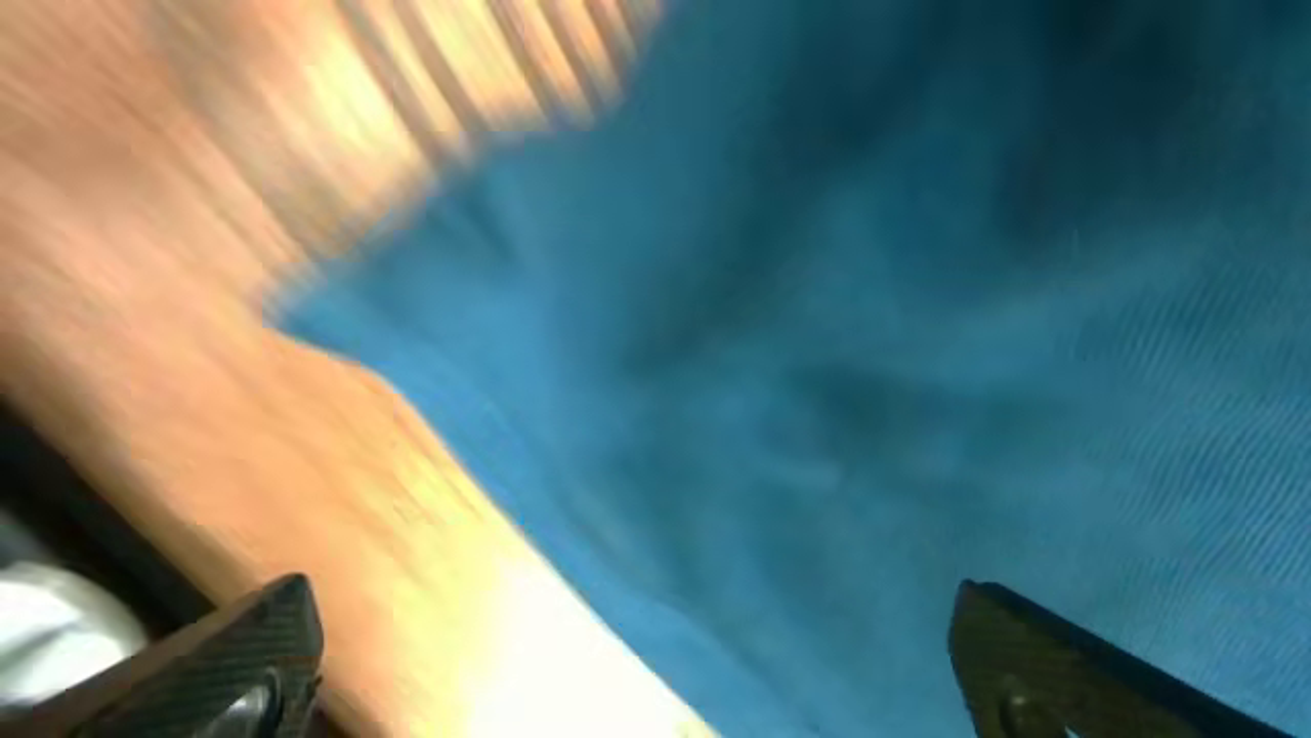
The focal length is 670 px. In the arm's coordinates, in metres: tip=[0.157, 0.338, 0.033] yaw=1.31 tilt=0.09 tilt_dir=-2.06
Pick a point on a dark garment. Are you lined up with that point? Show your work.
Dark garment: at (840, 335)
Spot straight below the gripper: (668, 458)
Gap right in the picture ≈ 0.031 m
Gap up in the picture ≈ 0.028 m
Picture right, in the arm's axes = (cos(yaw), sin(yaw)) = (cos(1.31), sin(1.31)) = (0.258, 0.966)
Picture up, in the arm's axes = (-sin(yaw), cos(yaw)) = (-0.966, 0.258)
Move = gap right · picture right + gap up · picture up = 0.031 · (0.258, 0.966) + 0.028 · (-0.966, 0.258) = (-0.019, 0.037) m
Goal = tip + move = (0.157, 0.338) + (-0.019, 0.037) = (0.138, 0.375) m
Length of the move = √((-0.019)² + 0.037²) = 0.042 m
Lined up (within 0.02 m)? 0.042 ≥ 0.02, so no
